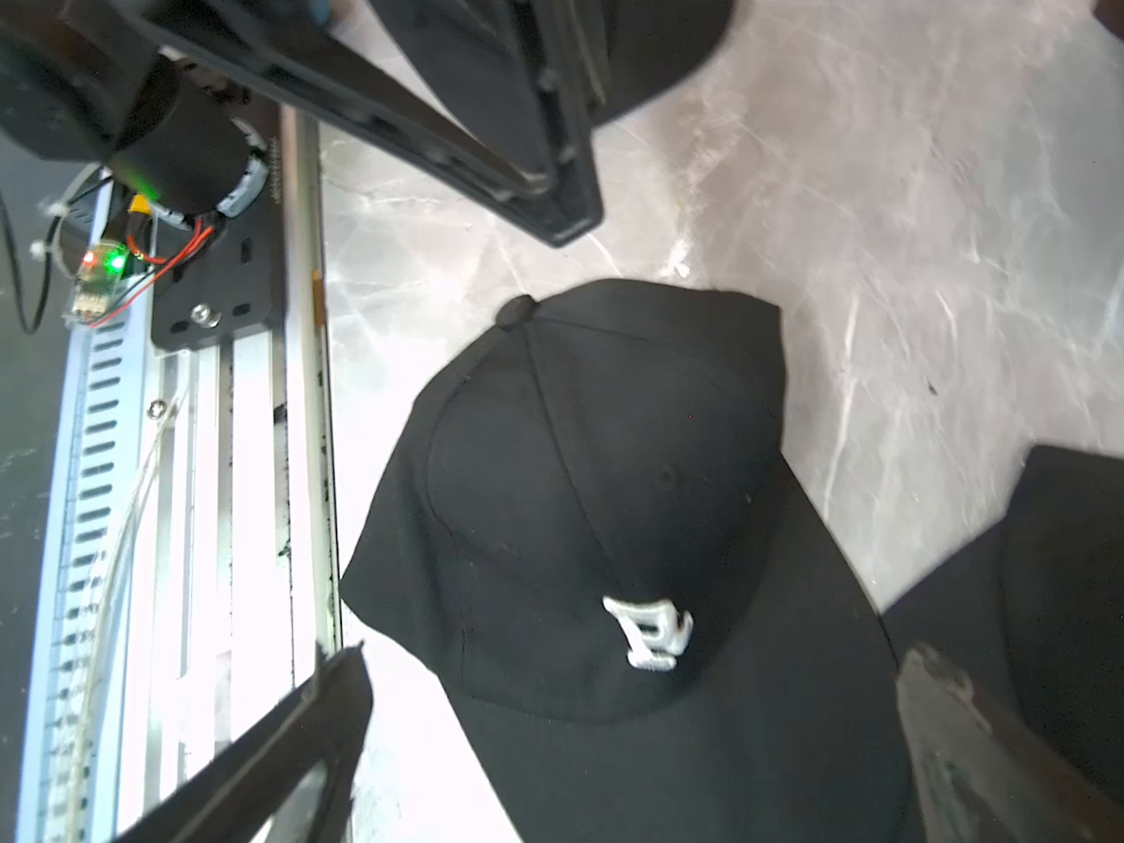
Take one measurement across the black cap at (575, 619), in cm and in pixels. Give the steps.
Real size ≈ 18.0 cm
Endpoints: (429, 668), (828, 535)
Size in the image = √((828 − 429)² + (668 − 535)²) = 421 px
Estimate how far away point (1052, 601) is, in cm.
20.2
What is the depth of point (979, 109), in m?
0.309
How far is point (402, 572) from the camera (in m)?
0.219
